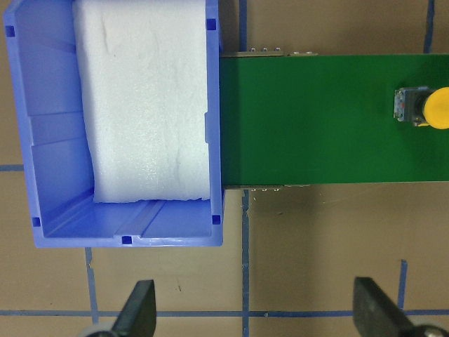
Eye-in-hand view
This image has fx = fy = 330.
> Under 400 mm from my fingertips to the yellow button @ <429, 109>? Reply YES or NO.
YES.
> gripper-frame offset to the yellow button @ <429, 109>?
181 mm to the right, 98 mm up and 164 mm forward.
